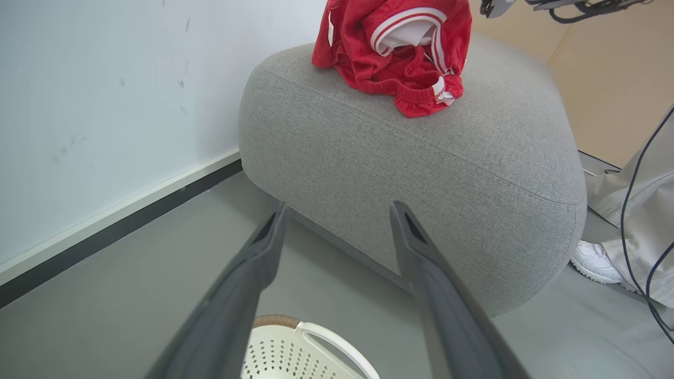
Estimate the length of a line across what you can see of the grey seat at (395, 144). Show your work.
Physical span ≈ 50.9 cm
Endpoints: (244, 91), (586, 211)
Span in the image = √((586 - 244)² + (211 - 91)²) = 362 px
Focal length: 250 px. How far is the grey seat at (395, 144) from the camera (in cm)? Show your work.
Depth = focal length · physical span / span in the image = 250 · 50.9 / 362 = 35.2 cm
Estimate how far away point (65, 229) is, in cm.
37.4
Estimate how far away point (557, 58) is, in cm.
107.1
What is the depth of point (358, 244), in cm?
42.5
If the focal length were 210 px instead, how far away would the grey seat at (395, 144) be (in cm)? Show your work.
Depth = focal length · physical span / span in the image = 210 · 50.9 / 362 = 29.5 cm
